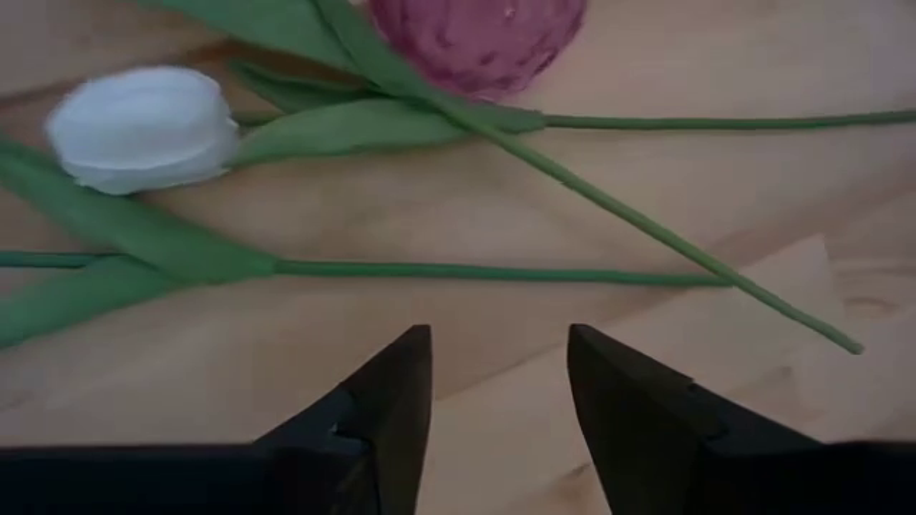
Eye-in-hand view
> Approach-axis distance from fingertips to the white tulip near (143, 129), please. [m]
0.029m or so.
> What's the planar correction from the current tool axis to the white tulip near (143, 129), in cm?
The sideways and vertical offset from the gripper's axis to the white tulip near (143, 129) is 9.4cm to the left and 4.7cm up.
